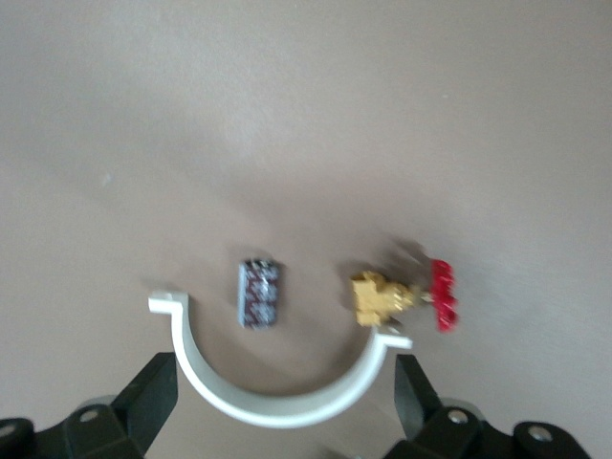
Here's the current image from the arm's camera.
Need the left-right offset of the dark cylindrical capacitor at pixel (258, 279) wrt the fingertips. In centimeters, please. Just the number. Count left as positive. 2.6
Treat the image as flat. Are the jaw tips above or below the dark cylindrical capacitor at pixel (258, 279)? below
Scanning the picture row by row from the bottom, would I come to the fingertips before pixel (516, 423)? no
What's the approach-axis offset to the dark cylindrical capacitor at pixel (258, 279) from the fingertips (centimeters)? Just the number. 10.2
